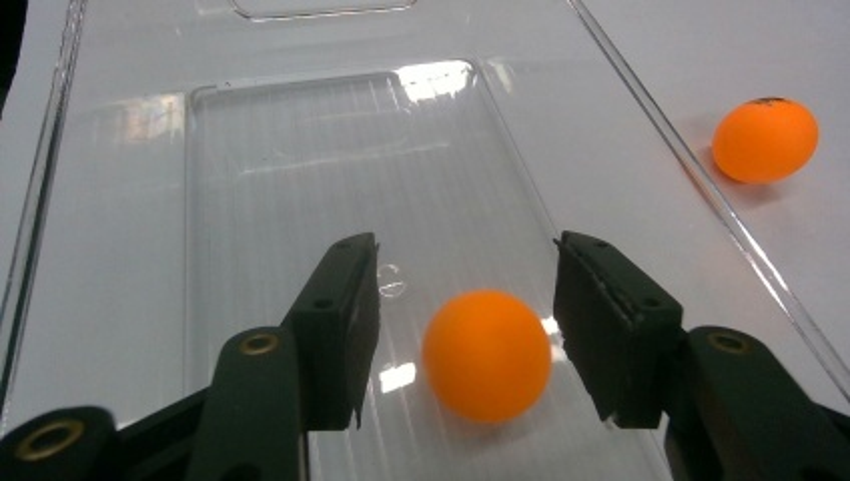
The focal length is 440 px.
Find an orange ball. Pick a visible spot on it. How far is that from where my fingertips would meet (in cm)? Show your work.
Where the fingertips would meet: pixel (462, 269), depth ≈ 11.4 cm
Orange ball: pixel (766, 135), depth ≈ 19.3 cm
Forward = object depth − fingertip depth = 19.3 − 11.4 = 7.9 cm
Right of the fingertips ≈ 14.3 cm
Down from the fingertips ≈ -5.5 cm
Total distance = √(forward² + right² + down²) = √(7.9² + 14.3² + (-5.5)²) = 17.2 cm
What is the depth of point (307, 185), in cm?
19.7
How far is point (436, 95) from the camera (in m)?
0.232
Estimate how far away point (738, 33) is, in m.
0.287
